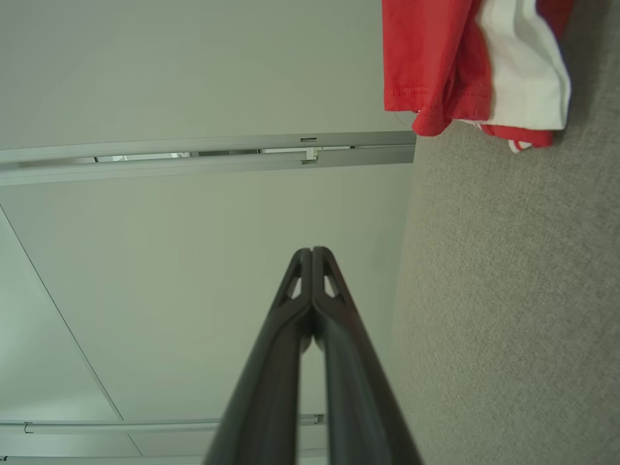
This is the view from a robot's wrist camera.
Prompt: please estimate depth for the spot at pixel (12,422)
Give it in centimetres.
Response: Roughly 98.0 centimetres.

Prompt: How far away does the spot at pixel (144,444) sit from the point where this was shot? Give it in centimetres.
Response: That's 105.8 centimetres.

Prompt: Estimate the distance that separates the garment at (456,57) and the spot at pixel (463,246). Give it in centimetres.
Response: About 11.9 centimetres.

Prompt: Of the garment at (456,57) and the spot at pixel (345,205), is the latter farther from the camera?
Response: yes

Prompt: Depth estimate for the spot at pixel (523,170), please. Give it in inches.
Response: Depth: 6.4 inches.

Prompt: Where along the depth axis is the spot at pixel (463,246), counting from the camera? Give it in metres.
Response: Roughly 0.221 metres.

